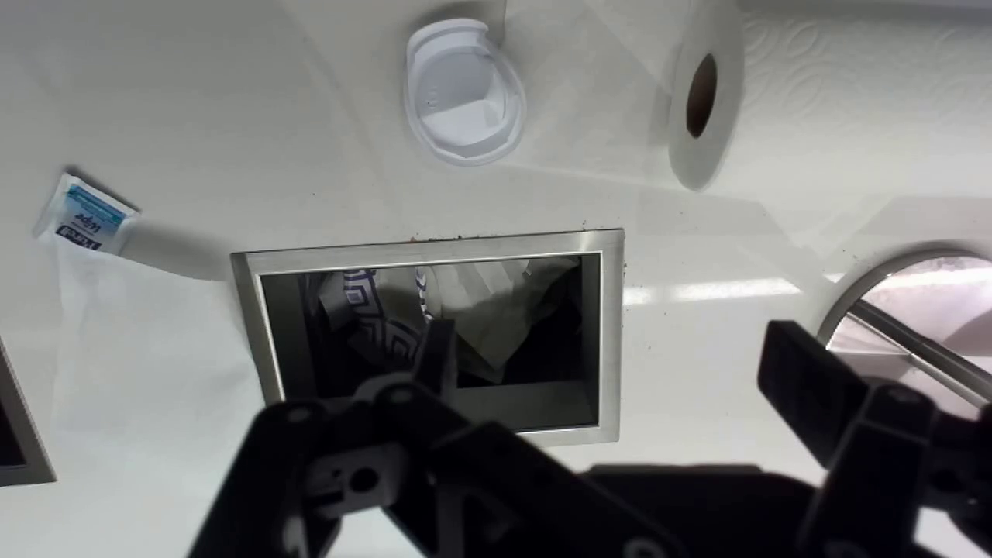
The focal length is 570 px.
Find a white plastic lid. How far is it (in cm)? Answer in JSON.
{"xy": [466, 105], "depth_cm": 36.8}
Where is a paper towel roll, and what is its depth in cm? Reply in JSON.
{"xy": [866, 109], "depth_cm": 29.1}
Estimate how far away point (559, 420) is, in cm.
49.1
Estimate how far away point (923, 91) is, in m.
0.289
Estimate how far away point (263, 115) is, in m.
0.380
